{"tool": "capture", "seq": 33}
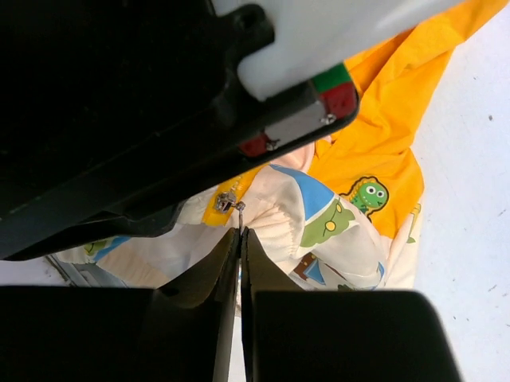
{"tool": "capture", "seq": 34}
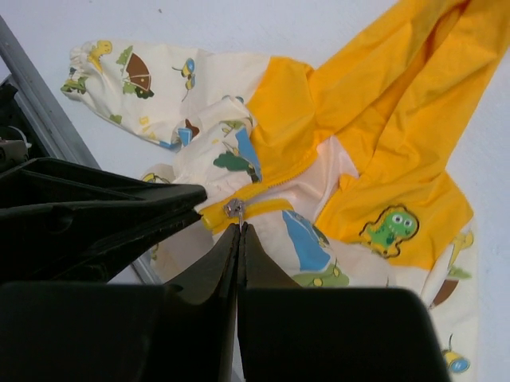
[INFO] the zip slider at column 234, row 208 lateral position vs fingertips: Left 0.4 centimeters.
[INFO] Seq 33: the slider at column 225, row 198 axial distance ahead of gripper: 1.2 centimeters.
